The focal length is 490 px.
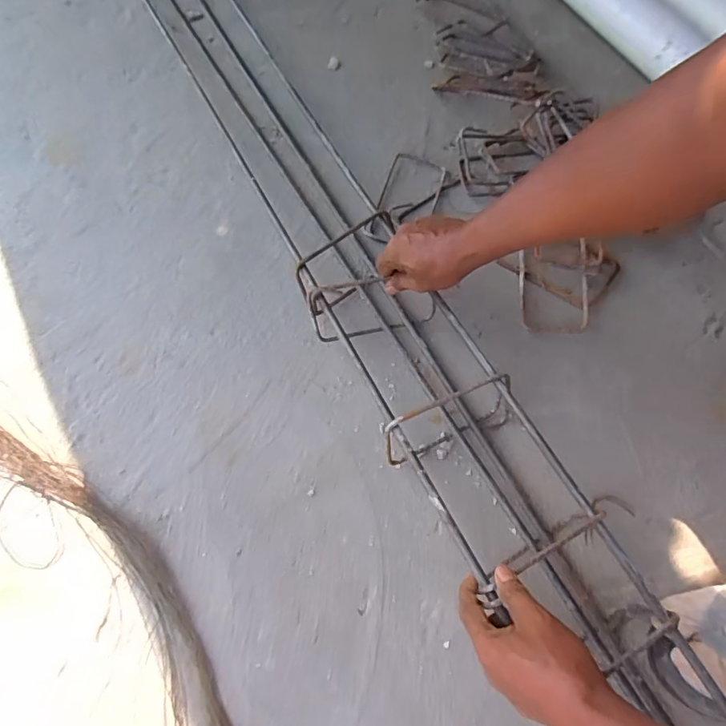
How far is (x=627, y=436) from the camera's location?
1.923 ft

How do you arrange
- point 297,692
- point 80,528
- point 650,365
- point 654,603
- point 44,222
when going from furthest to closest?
point 44,222
point 650,365
point 80,528
point 297,692
point 654,603

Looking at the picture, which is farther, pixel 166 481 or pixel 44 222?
pixel 44 222

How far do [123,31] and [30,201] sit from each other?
1.351ft

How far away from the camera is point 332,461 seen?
0.57 metres

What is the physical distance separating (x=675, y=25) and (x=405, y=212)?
49.2 centimetres

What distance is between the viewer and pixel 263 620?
509 mm

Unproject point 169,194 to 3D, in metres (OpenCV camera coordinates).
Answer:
(-0.294, -0.256, 0.739)

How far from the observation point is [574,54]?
31.67 inches

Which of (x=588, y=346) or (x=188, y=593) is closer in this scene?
(x=188, y=593)

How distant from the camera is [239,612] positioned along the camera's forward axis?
511 millimetres

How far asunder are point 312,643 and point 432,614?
0.13 metres

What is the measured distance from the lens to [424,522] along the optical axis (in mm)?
543

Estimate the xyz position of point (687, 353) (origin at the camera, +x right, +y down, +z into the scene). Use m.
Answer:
(0.412, -0.012, 0.619)

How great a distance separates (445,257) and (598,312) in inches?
10.90

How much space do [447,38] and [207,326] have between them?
2.045 ft

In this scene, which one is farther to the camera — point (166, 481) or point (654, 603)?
point (166, 481)

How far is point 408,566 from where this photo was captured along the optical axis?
52.9cm

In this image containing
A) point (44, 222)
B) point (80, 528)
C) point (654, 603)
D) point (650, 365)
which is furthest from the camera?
point (44, 222)

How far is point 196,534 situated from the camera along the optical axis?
0.54m

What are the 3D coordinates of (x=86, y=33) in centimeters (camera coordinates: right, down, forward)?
(-50.3, -60.1, 88.8)

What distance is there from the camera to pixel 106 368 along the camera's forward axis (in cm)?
62.4

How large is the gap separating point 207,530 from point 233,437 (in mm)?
107
